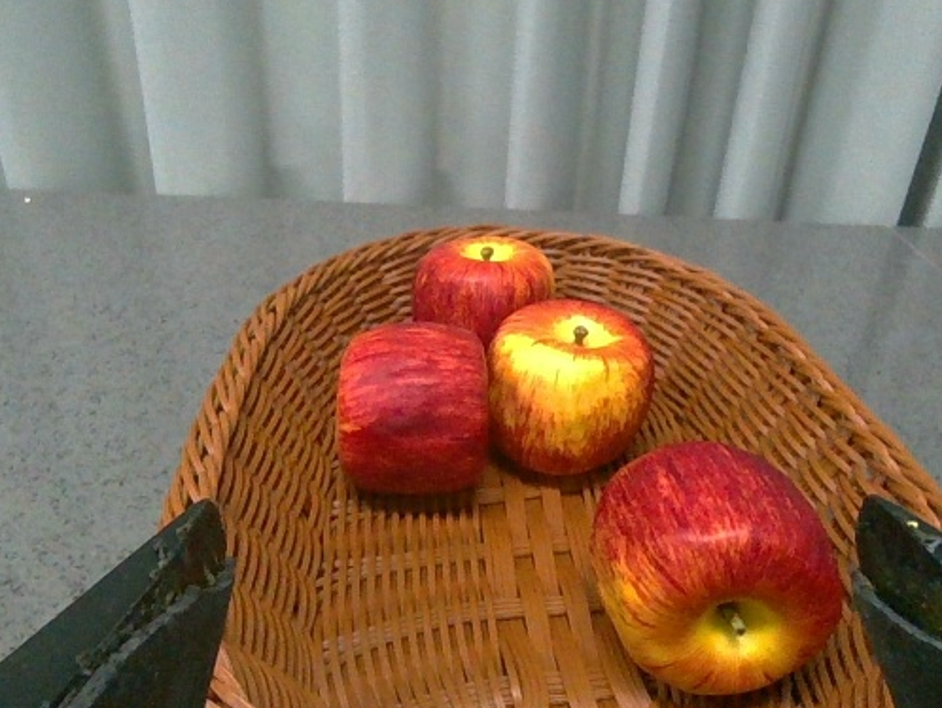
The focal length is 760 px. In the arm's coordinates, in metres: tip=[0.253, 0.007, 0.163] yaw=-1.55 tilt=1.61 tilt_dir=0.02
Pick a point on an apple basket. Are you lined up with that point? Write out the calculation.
Apple basket: pixel (288, 432)
Spot straight below the gripper: below the picture
Offset right in the picture ≈ -0.074 m
Offset up in the picture ≈ 0.178 m
Picture right, in the arm's axes = (cos(yaw), sin(yaw)) = (cos(-1.55), sin(-1.55)) = (0.021, -1.000)
Picture up, in the arm's axes = (-sin(yaw), cos(yaw)) = (1.000, 0.021)
Move = offset right · picture right + offset up · picture up = -0.074 · (0.021, -1.000) + 0.178 · (1.000, 0.021) = (0.176, 0.078) m
Goal = tip + move = (0.253, 0.007) + (0.176, 0.078) = (0.429, 0.085) m
Distance to move = √(0.176² + 0.078²) = 0.193 m
Lined up (within 0.02 m)? 0.193 ≥ 0.02, so no
